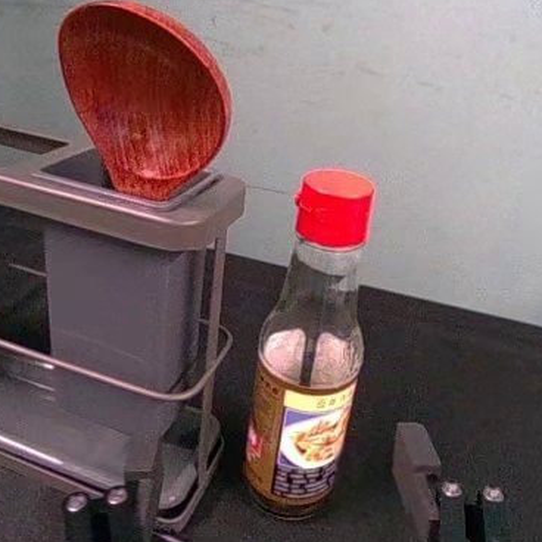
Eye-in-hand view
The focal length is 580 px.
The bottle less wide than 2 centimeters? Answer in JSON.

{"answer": false}

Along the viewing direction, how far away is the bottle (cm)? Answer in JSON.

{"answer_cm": 24.4}

